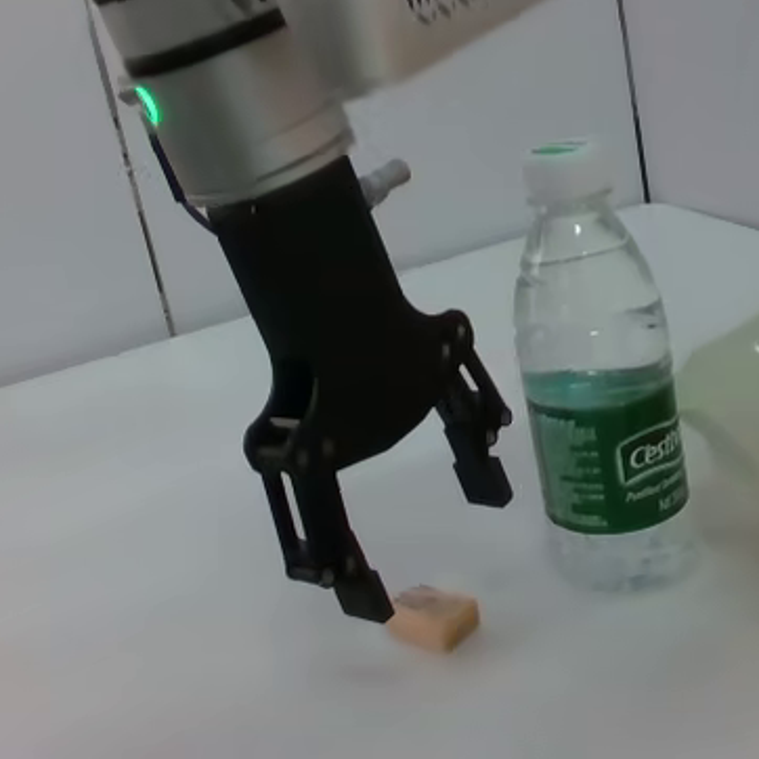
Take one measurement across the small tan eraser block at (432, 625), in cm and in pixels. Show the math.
Actual size ≈ 2.6 cm
Opposite edges: (427, 651), (440, 589)
Size in pixels = √((440 − 427)² + (651 − 589)²) = 63 px
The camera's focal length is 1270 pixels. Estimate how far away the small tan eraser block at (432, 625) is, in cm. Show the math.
Distance = focal length × actual size / size in pixels = 1270 × 2.6 / 63 = 52.4 cm
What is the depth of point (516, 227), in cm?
103.0
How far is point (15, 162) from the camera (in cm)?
87.8
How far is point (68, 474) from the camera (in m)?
0.716
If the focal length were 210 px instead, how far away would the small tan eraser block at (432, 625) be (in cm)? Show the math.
Distance = focal length × actual size / size in pixels = 210 × 2.6 / 63 = 8.7 cm
